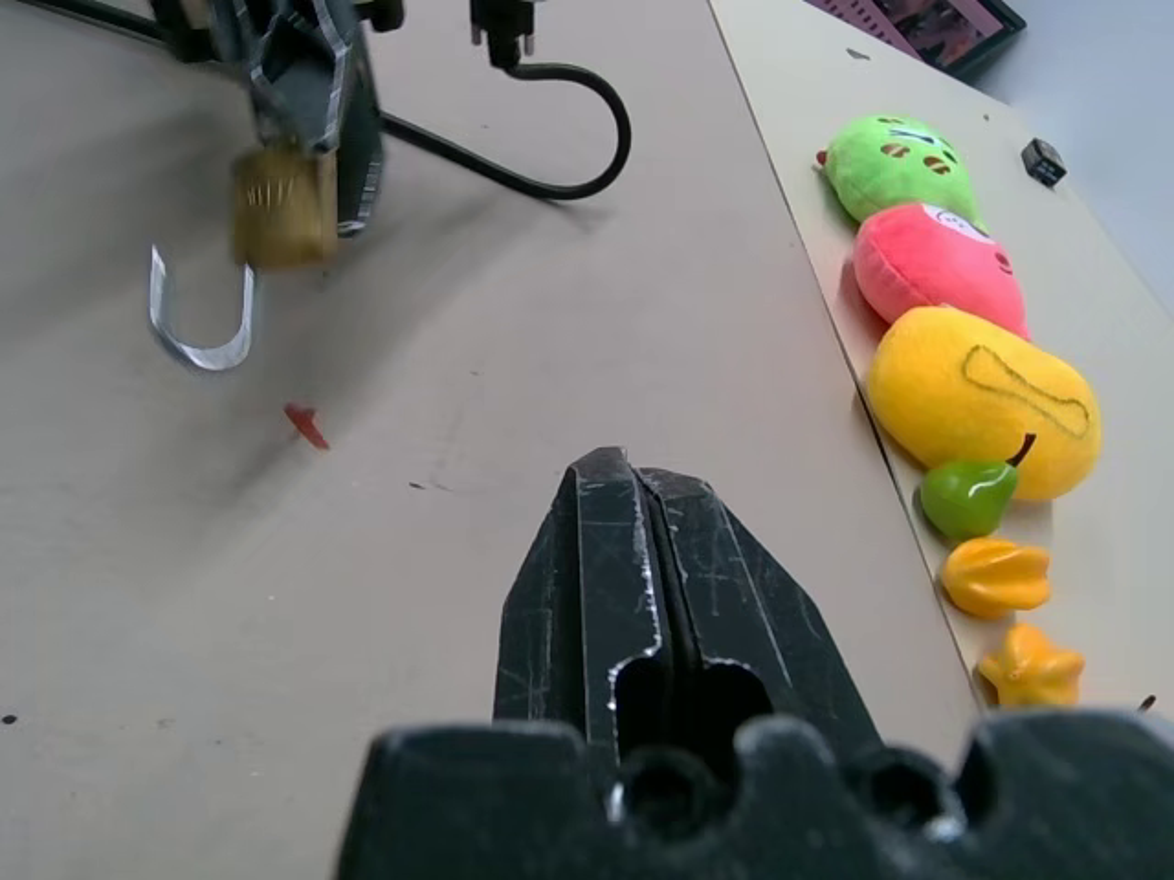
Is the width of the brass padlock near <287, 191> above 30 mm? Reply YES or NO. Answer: NO
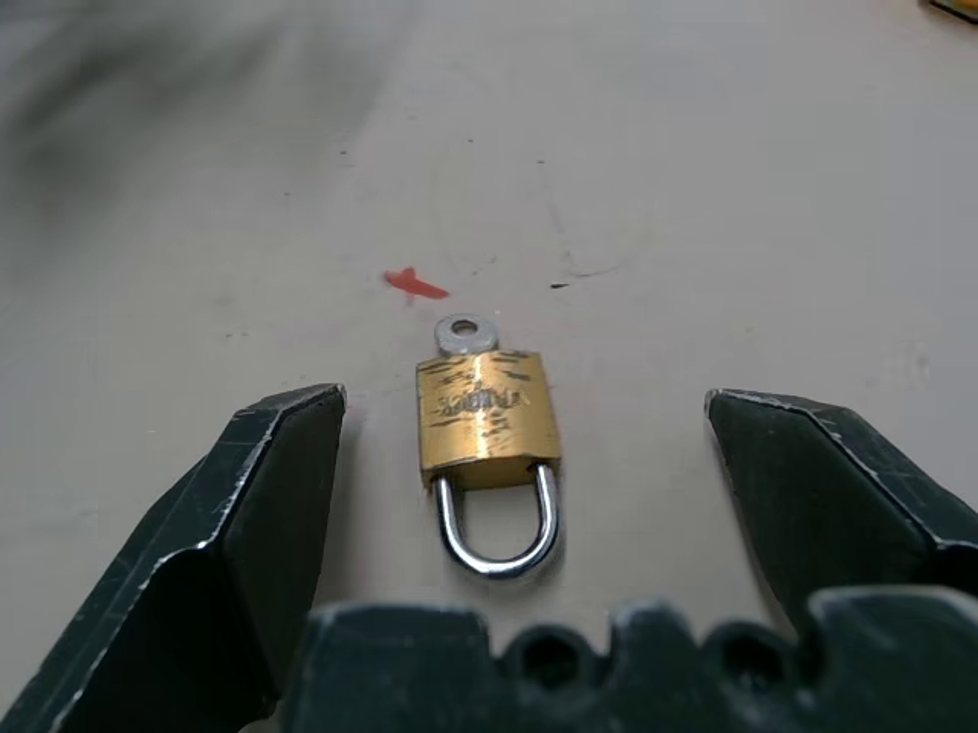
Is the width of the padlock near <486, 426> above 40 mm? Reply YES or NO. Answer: NO
